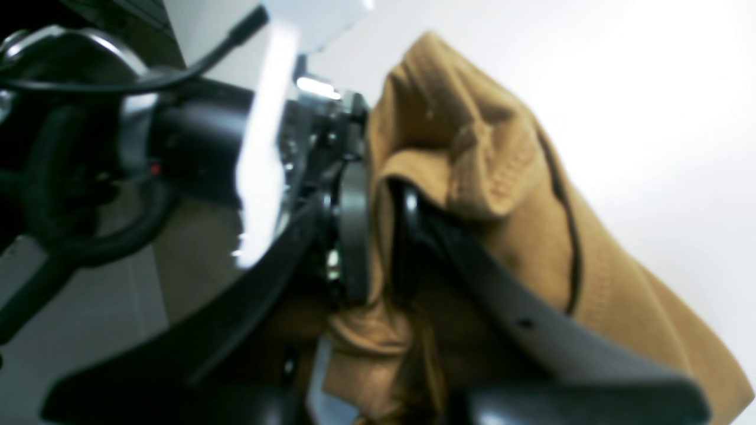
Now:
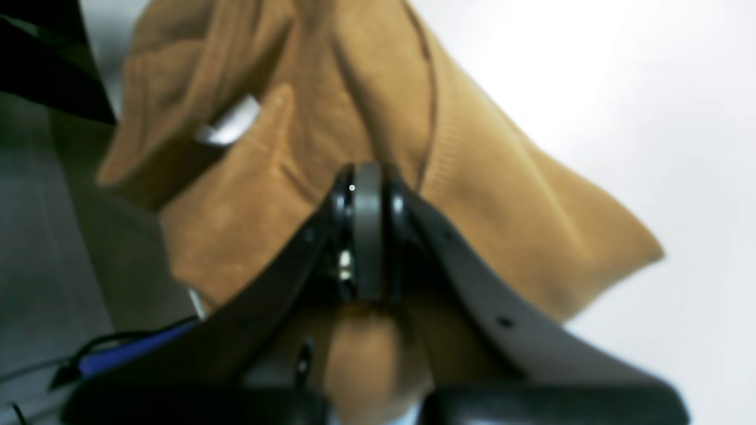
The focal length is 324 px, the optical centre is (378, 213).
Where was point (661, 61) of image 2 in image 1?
out of view
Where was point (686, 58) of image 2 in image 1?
out of view
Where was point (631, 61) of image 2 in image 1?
[754, 206]
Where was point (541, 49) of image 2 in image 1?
[656, 193]
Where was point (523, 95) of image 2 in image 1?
[641, 236]
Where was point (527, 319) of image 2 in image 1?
on the gripper
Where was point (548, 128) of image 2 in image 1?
[671, 270]
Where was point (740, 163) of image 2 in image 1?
out of view
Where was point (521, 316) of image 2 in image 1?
on the gripper
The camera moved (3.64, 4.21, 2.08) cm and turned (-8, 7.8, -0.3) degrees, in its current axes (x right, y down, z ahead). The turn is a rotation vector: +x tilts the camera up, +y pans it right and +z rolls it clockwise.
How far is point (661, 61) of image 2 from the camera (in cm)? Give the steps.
Match in image 1: out of view, so can't triangulate
Depth ~ 13.4 cm
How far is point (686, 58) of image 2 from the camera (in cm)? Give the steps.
Match in image 1: out of view, so can't triangulate
Depth ~ 13.2 cm
